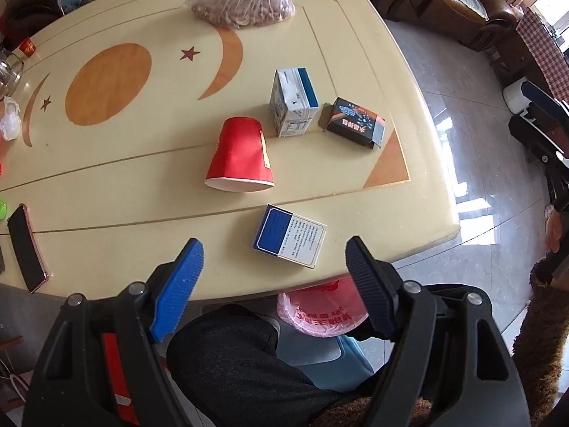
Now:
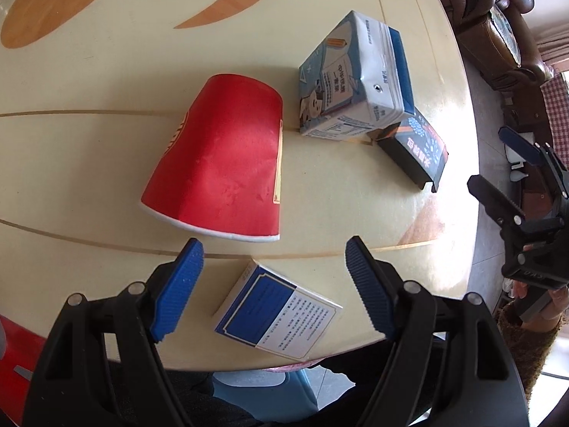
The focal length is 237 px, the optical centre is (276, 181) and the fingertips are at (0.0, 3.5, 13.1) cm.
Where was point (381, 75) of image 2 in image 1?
[295, 96]
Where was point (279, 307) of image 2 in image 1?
[285, 227]
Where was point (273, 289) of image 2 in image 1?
[279, 216]
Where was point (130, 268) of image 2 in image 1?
[202, 227]
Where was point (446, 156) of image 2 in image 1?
[383, 121]
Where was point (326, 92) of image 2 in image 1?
[278, 112]
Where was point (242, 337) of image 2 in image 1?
[268, 249]
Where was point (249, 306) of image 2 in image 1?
[268, 228]
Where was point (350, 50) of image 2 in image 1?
[279, 89]
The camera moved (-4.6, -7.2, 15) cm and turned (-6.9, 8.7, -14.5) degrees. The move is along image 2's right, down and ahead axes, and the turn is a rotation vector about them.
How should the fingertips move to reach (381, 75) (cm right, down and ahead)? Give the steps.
In image 1: (295, 96)
Lens distortion: too large to triangulate
Estimated depth ≈ 11.3 cm
Right of the camera ≈ 5.8 cm
Down from the camera ≈ -5.8 cm
Offset = (right, down, depth) - fingertips = (5.8, -5.8, 11.3) - (0.0, 3.5, 13.1) = (5.8, -9.3, -1.8) cm
Would closing now pinch that exact spot? no
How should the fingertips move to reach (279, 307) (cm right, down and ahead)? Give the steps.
In image 1: (285, 227)
Lens distortion: too large to triangulate
Estimated depth ≈ 15.3 cm
Right of the camera ≈ 0.2 cm
Down from the camera ≈ 9.1 cm
Offset = (right, down, depth) - fingertips = (0.2, 9.1, 15.3) - (0.0, 3.5, 13.1) = (0.2, 5.6, 2.2) cm
Would closing now pinch that exact spot? no
